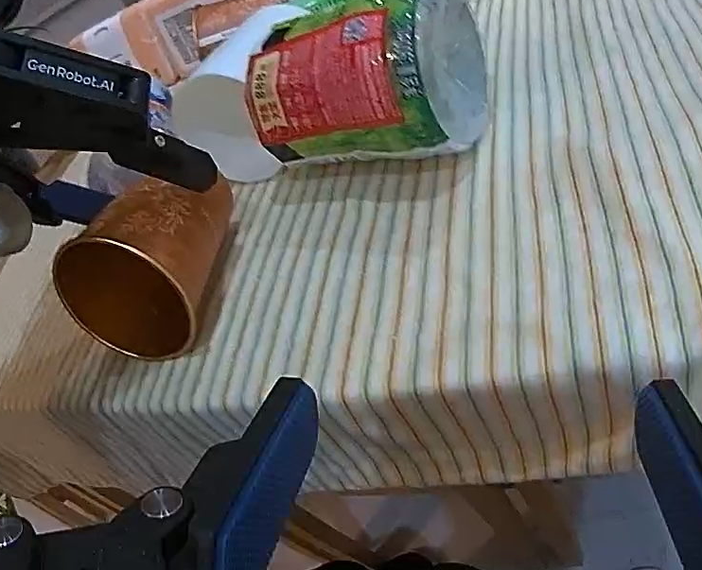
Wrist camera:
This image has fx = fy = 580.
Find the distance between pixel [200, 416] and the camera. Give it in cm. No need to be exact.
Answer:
The depth is 24 cm.
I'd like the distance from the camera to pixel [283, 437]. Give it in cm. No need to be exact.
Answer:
10 cm.
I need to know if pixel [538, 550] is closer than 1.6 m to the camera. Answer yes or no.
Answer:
yes
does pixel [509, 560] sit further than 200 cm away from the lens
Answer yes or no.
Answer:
no
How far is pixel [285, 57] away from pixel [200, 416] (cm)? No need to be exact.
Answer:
The distance is about 17 cm.
